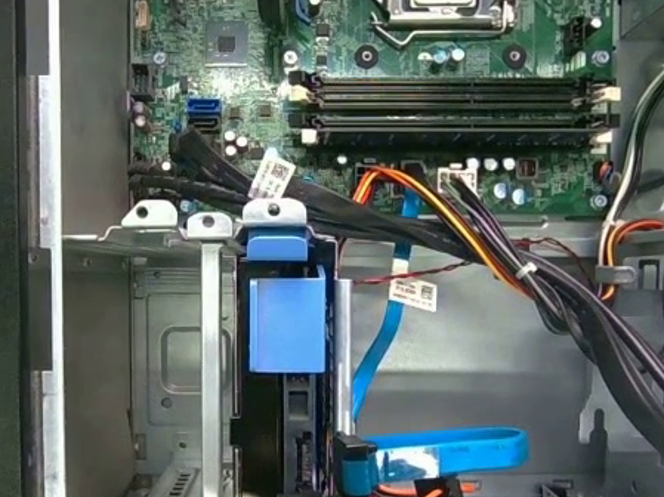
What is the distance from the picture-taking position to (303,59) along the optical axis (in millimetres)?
309

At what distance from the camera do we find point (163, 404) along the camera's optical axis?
30.6 cm

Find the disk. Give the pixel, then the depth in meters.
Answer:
(283,429), 0.165 meters

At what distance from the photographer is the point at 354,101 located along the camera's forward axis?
0.30m

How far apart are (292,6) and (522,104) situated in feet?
0.41

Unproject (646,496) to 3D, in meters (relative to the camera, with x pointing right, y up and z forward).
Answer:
(0.149, -0.118, 0.281)

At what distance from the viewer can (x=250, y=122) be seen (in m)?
0.30

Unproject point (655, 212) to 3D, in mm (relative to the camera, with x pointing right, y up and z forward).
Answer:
(169, 18, 324)

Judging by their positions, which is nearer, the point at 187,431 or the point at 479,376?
the point at 187,431

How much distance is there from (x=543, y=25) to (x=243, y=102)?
0.16 meters

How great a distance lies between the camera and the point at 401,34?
313 millimetres

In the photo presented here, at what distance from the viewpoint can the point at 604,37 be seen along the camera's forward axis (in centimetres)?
32.1

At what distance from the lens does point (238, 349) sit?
0.539 ft

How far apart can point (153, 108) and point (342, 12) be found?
0.358 feet

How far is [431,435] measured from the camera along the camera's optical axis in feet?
0.60

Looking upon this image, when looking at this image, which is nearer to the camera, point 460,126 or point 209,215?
point 209,215

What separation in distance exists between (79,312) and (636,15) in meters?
0.30

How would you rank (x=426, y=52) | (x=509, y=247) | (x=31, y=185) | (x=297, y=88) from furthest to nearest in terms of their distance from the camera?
(x=426, y=52), (x=297, y=88), (x=509, y=247), (x=31, y=185)
